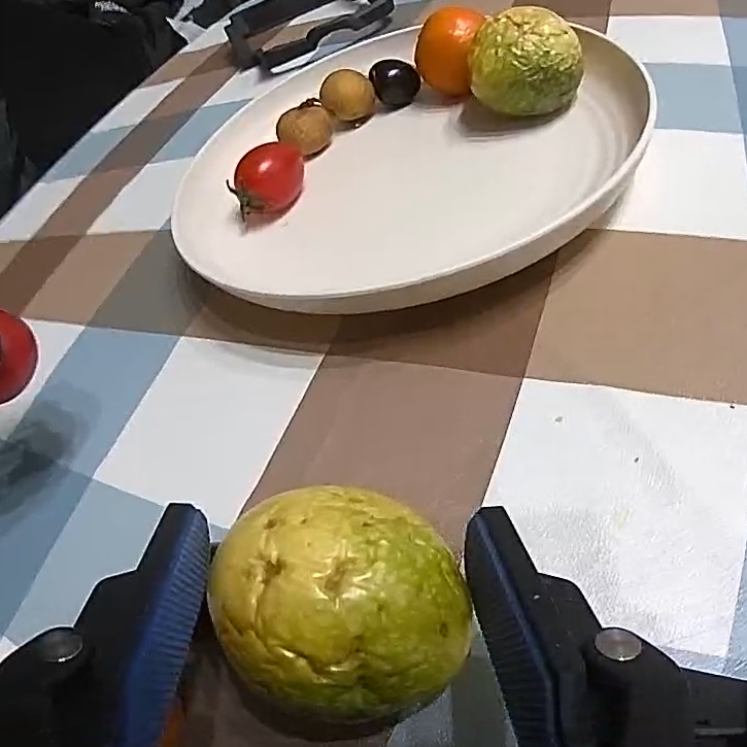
A grasp on the tomato located at [268, 180] requires a jaw opening of about thirty-two millimetres.
From where the picture was taken, the wrinkled yellow-green fruit located at [337, 600] is about one hundred millimetres away.
